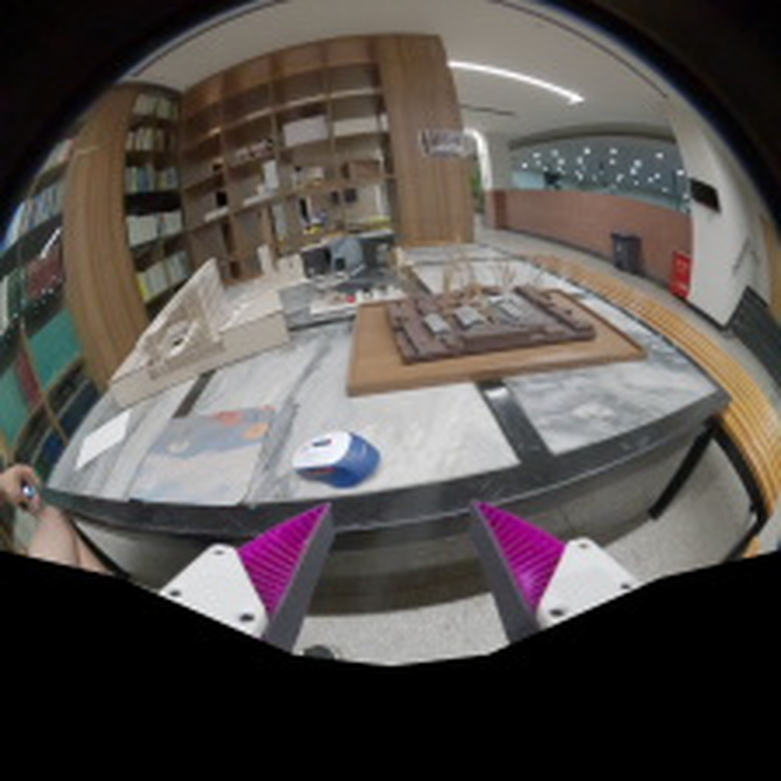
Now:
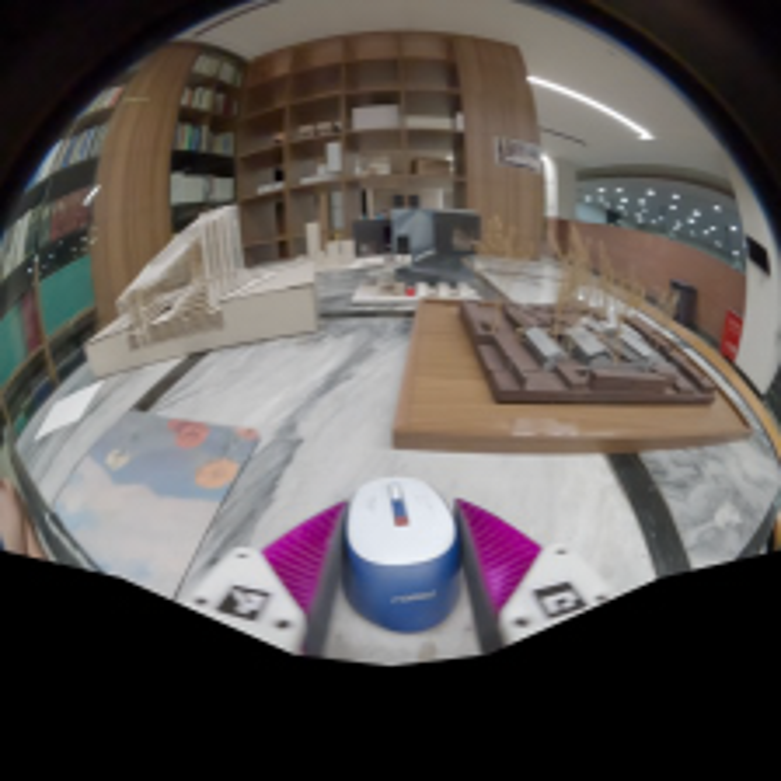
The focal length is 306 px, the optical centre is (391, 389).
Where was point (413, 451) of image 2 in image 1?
[359, 398]
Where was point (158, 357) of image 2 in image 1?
[176, 381]
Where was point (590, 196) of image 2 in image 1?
[526, 163]
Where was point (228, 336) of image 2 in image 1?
[228, 356]
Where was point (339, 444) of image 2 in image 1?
[320, 402]
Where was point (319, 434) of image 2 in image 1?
[307, 399]
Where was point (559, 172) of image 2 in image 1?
[491, 146]
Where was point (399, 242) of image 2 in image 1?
[337, 263]
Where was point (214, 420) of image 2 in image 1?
[242, 407]
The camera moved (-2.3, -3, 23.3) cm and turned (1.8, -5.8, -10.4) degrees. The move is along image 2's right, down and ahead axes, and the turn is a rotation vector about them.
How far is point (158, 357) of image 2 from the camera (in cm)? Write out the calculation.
Match in image 1: (176, 381)
Lens distortion: too large to triangulate
Estimated depth ~ 45.3 cm
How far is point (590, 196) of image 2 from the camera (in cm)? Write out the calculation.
Match in image 1: (526, 163)
Lens distortion: too large to triangulate
Estimated depth ~ 473.7 cm
